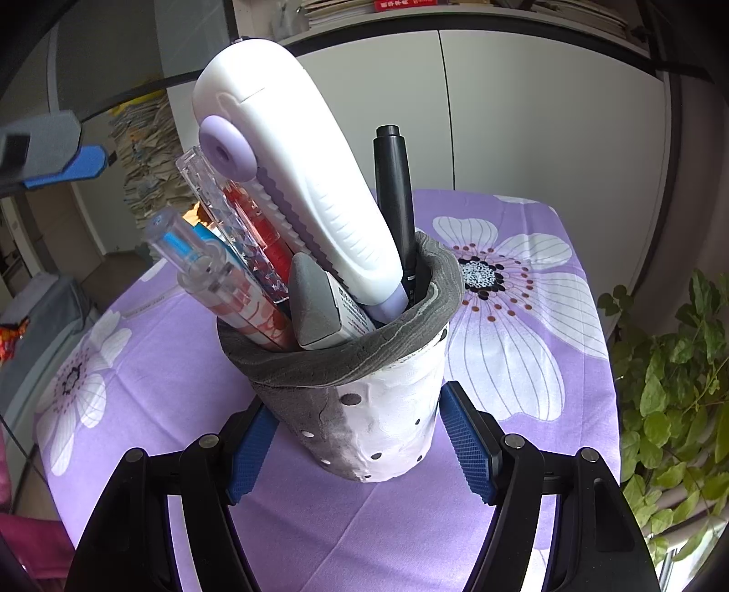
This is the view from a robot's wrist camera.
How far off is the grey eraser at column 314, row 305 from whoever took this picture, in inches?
2.1 inches
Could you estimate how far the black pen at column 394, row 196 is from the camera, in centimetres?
7.5 centimetres
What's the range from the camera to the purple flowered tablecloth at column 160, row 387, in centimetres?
18.0 centimetres
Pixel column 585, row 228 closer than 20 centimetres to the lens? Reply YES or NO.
NO
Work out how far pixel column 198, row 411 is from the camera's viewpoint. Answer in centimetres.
16.0 centimetres
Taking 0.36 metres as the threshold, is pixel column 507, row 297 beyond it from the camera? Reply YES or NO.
NO
